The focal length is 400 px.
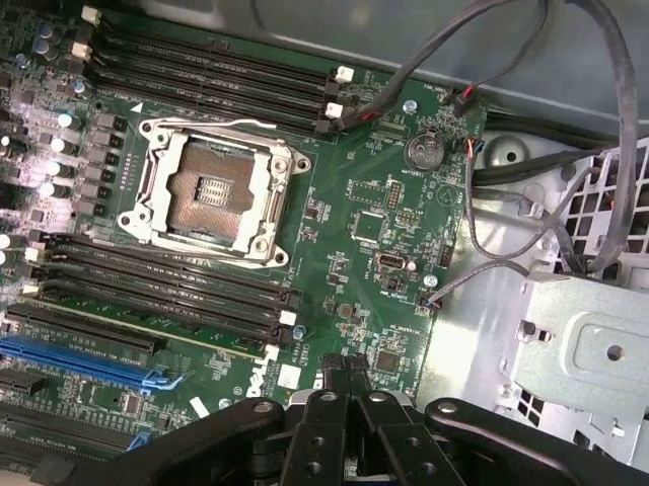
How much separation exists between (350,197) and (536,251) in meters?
0.12

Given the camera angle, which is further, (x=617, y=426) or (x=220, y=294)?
(x=220, y=294)

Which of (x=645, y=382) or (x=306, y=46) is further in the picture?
(x=306, y=46)

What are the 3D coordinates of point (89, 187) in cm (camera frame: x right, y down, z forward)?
(-13.5, -3.5, 22.9)

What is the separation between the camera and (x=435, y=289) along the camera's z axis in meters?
0.23

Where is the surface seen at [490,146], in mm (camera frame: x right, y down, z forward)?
(103, -63, 245)

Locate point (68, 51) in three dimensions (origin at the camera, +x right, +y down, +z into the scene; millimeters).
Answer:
(-150, -116, 232)

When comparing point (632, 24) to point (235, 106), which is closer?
point (632, 24)

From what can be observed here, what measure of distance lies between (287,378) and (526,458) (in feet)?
0.55

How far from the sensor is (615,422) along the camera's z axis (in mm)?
164

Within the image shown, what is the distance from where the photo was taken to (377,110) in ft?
0.63

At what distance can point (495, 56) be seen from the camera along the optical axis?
0.633ft

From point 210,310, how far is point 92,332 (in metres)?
0.07

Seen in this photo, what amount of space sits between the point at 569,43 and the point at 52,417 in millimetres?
338

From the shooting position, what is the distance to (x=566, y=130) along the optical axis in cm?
24.3

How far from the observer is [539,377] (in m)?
0.15

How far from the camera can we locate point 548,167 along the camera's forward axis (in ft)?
0.78

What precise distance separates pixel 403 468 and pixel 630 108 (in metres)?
0.15

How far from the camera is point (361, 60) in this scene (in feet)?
0.74

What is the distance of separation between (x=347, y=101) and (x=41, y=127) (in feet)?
0.60

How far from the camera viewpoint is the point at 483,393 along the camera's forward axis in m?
0.25
